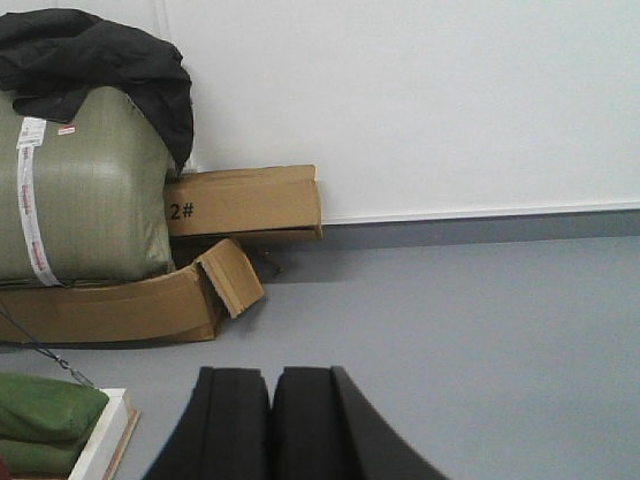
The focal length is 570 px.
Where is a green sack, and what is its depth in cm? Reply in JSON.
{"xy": [24, 408], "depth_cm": 124.8}
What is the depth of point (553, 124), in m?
1.847
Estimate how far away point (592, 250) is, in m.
1.938
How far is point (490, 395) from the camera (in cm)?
139.4
